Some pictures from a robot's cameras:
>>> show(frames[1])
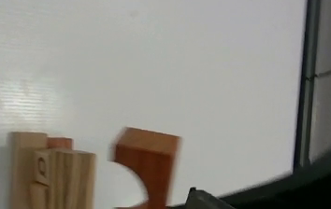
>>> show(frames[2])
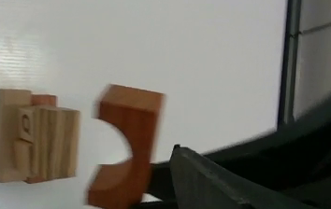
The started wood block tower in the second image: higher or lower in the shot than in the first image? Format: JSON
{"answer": "higher"}
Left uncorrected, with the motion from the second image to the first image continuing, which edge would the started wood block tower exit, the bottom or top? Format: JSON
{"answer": "bottom"}
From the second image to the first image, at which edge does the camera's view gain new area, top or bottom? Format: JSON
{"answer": "top"}
